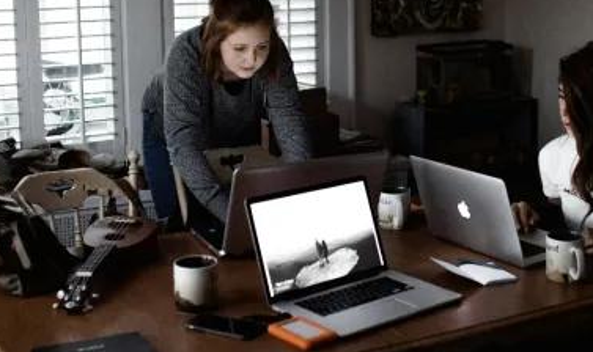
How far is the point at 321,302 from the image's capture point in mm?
2620

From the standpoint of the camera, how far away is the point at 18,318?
258 centimetres

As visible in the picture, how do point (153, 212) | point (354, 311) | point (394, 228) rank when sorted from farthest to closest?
point (153, 212) → point (394, 228) → point (354, 311)

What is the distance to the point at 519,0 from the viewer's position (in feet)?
17.4

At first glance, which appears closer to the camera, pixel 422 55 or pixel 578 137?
pixel 578 137

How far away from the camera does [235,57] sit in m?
3.35

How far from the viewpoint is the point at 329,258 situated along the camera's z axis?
2725mm

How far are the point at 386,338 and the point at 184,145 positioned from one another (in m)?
1.11

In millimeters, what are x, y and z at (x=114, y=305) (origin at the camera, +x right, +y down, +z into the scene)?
(-410, 293, 2653)

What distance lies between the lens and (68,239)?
171 inches

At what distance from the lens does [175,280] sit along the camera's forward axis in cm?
261

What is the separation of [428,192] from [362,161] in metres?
0.27

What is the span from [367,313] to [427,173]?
24.0 inches

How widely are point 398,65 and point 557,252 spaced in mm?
2537

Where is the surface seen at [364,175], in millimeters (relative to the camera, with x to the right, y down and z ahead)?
(171, -2, 2899)

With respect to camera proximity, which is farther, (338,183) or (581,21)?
(581,21)

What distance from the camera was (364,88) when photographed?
201 inches

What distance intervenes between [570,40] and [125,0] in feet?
6.36

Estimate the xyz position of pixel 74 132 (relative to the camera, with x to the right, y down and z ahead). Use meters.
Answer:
(-0.87, -0.17, 4.59)

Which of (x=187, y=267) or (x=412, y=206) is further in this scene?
(x=412, y=206)

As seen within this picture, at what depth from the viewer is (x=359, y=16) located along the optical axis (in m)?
5.04

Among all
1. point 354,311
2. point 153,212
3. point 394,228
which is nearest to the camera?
point 354,311

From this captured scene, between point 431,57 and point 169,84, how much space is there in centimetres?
195
